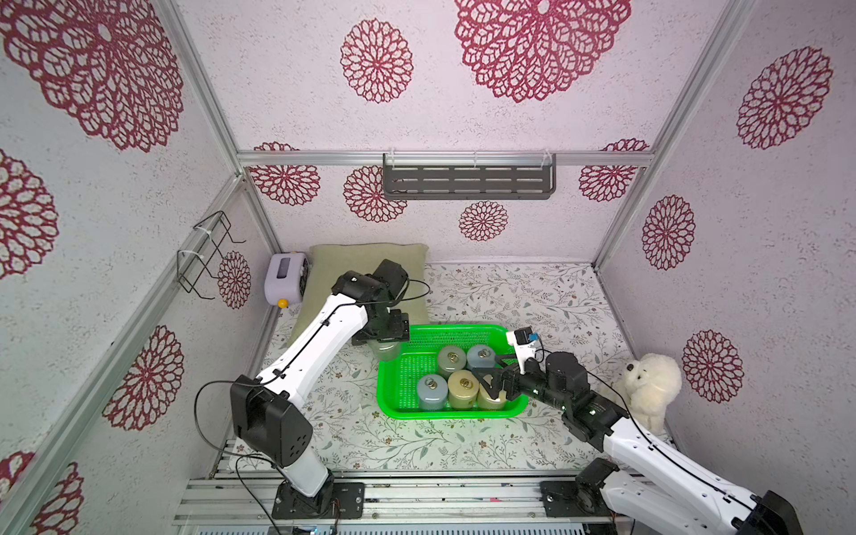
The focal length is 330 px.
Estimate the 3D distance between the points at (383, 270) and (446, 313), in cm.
49.9
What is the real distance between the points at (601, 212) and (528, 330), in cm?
68.9
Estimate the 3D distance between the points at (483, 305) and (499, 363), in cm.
35.6
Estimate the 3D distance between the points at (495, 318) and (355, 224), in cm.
57.4
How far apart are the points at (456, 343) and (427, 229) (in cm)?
41.7
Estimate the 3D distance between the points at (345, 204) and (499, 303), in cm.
60.8
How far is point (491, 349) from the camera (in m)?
0.906
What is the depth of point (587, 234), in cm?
120.9
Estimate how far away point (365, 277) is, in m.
0.570
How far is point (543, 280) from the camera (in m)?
1.199
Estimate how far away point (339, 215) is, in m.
1.117
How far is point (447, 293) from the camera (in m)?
1.162
